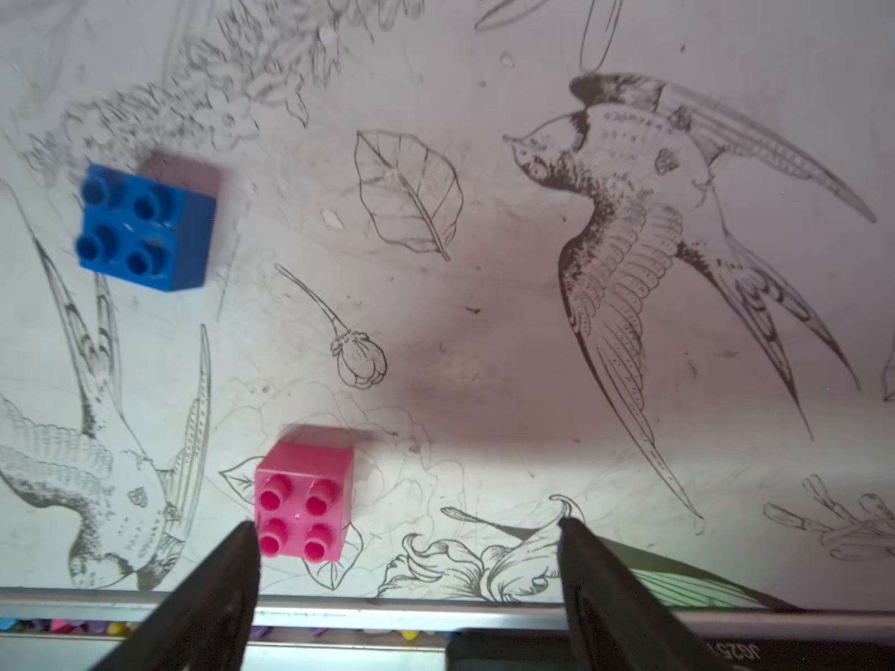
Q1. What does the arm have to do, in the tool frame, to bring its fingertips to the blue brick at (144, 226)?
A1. 8.5 cm to the left, then 6.1 cm up, then 5.8 cm forward

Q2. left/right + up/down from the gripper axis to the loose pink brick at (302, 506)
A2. 3.7 cm to the left, then 2.1 cm down

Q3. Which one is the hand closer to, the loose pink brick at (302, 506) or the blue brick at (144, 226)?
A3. loose pink brick

